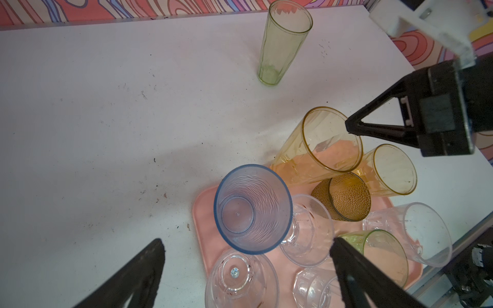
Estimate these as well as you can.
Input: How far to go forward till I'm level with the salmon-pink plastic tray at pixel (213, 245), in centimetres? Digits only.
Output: 12.6
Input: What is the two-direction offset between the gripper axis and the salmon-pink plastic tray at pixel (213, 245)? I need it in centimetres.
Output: left: 5.4; down: 16.6
